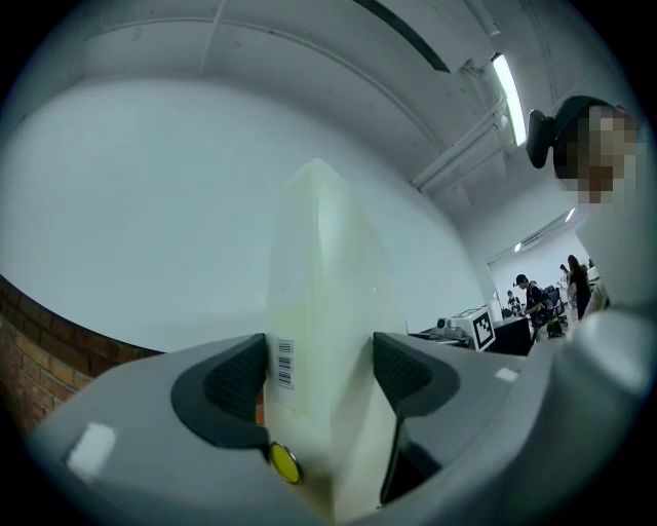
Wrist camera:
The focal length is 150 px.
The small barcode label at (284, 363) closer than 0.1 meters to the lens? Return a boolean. True
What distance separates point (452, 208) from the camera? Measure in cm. 232.3 centimeters.
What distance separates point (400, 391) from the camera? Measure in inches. 2.2 inches.
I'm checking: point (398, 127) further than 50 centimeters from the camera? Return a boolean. True
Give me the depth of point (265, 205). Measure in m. 0.368 meters.
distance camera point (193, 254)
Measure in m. 0.236 meters.
